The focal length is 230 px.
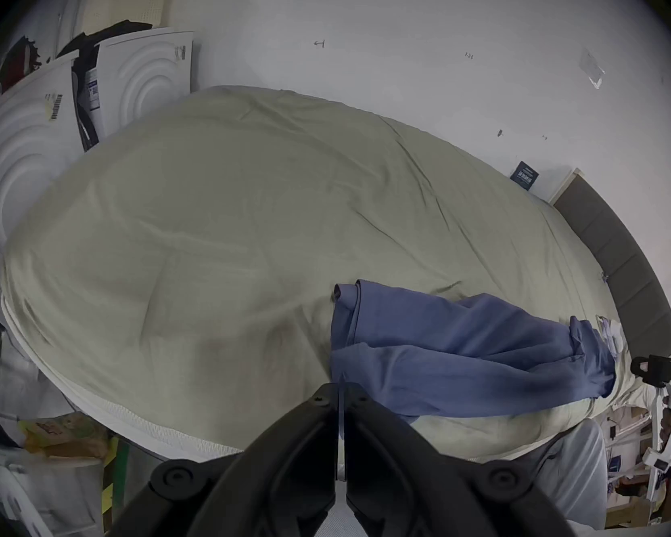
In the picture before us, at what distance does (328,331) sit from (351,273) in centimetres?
7.5

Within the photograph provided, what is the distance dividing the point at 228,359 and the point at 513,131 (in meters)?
1.461

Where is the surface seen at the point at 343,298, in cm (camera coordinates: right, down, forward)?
(0.7, 2.7, 20.3)

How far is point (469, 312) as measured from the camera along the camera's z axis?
204 millimetres

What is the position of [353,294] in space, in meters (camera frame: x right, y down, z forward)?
(0.016, 0.023, 0.202)

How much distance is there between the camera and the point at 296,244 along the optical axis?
258 mm

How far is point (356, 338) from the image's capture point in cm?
18.3

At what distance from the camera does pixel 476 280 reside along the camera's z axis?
11.93 inches

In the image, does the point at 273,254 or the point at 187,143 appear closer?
the point at 273,254

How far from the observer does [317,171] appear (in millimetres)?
365

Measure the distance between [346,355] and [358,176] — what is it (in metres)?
0.324

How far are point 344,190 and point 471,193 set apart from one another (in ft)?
1.277

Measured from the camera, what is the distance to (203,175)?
0.302 meters

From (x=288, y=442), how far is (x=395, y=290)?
168 millimetres

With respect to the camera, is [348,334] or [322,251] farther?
[322,251]

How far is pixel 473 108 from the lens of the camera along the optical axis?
809 mm

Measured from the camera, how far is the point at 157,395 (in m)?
0.128

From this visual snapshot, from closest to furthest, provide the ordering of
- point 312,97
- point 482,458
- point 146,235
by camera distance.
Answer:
point 482,458 → point 146,235 → point 312,97

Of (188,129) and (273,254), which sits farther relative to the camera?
(188,129)

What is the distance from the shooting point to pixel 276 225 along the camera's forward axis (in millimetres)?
269

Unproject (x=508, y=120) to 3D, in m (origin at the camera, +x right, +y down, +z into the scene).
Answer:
(0.875, -0.786, 0.796)

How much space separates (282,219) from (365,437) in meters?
0.255

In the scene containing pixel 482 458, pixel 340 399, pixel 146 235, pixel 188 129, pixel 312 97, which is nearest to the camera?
pixel 340 399
